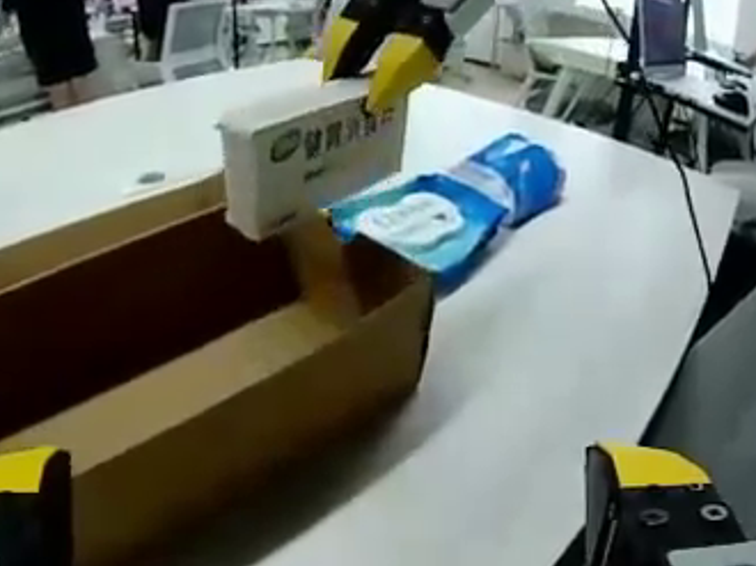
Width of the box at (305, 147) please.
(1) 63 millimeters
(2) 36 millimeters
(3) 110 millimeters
(1)
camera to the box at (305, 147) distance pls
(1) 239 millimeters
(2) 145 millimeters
(1)
